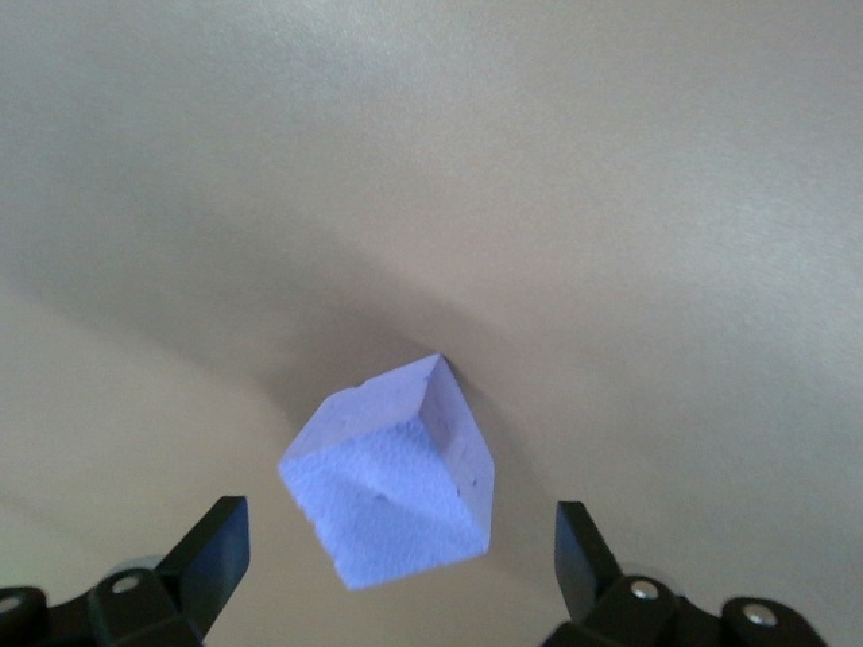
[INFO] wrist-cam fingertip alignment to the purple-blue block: 0.6 centimeters left, 1.3 centimeters up
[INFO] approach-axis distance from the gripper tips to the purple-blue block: 1.7 centimeters
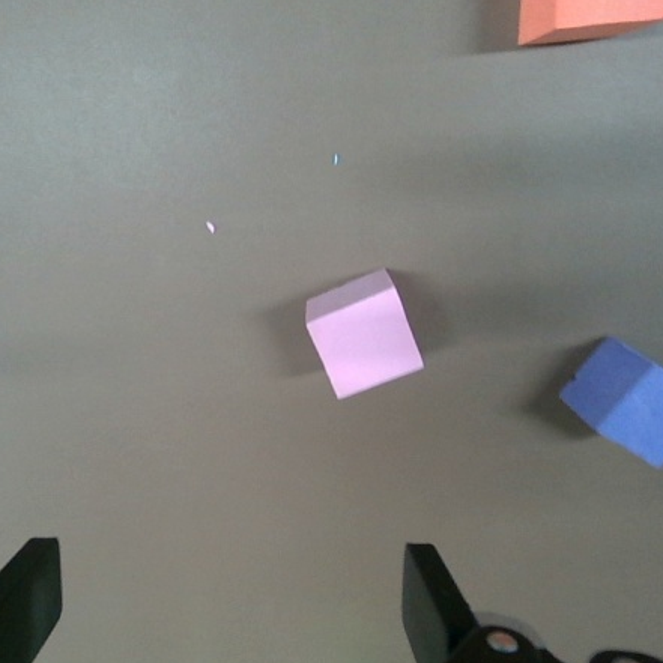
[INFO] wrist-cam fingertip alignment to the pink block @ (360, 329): 7.0 centimeters right, 5.7 centimeters up
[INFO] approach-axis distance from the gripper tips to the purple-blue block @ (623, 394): 23.5 centimeters
